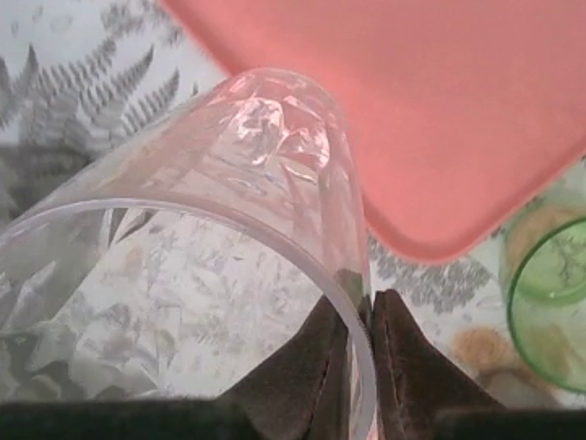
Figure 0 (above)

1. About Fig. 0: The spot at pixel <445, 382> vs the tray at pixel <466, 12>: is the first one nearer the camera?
Yes.
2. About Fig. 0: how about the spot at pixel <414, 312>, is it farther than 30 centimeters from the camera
No.
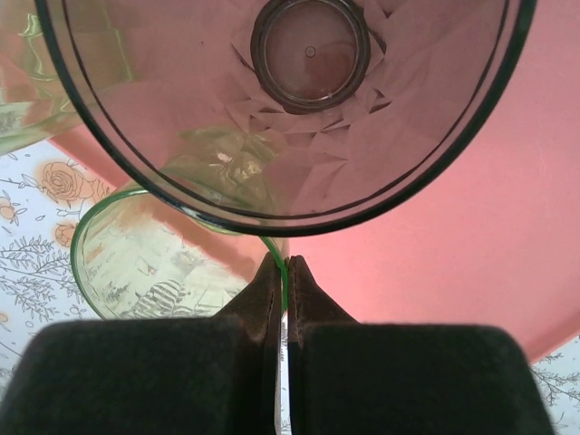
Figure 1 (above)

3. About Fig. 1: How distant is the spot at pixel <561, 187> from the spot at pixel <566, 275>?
~6.0 centimeters
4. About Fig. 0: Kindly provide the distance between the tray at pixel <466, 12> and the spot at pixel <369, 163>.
Straight line: 9.4 centimeters.
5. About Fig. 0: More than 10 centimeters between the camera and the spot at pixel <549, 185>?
Yes.
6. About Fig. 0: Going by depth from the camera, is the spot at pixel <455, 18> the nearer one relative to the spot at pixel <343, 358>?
No.
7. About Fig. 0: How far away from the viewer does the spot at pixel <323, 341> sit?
Looks like 10.8 centimeters.
